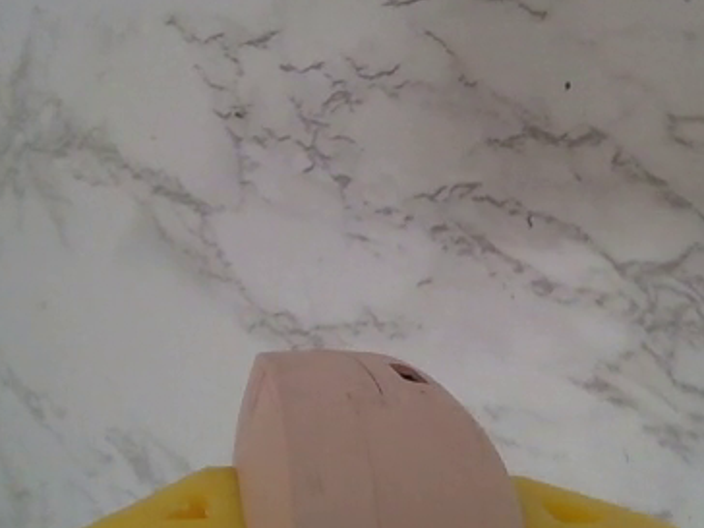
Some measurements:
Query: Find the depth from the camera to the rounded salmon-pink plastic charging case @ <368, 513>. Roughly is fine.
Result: 68 millimeters
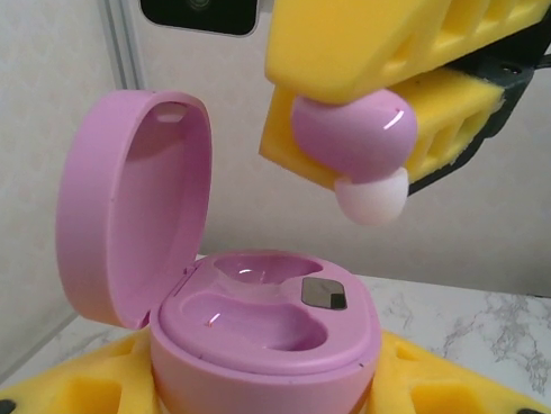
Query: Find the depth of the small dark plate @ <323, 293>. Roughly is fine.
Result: 84 millimeters
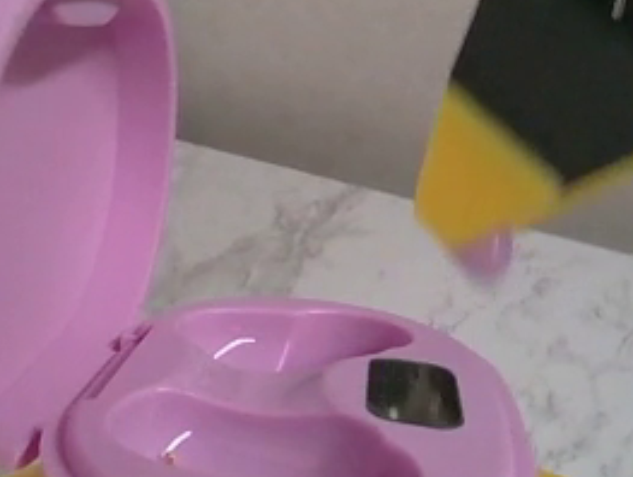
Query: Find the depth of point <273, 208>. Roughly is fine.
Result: 729 millimeters
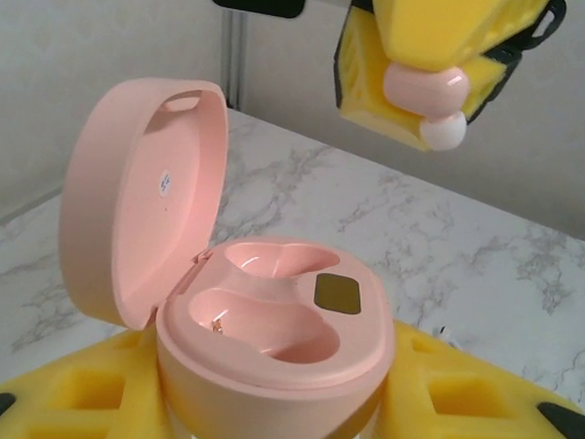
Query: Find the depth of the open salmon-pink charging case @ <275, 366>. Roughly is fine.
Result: 60 millimeters
